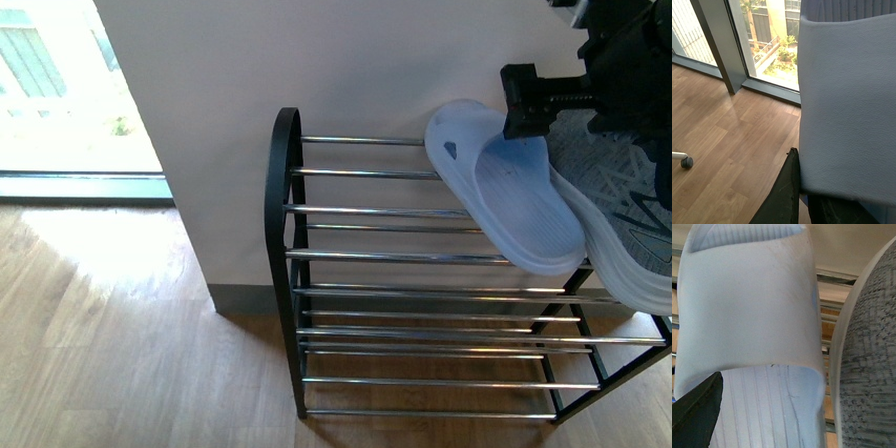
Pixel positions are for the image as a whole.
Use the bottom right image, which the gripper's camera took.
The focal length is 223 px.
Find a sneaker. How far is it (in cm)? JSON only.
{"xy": [891, 338], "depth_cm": 10.9}
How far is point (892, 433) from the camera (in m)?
0.10
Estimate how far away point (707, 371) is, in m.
0.11
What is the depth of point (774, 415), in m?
0.16
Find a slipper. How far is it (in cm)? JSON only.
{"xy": [749, 300], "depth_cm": 12.0}
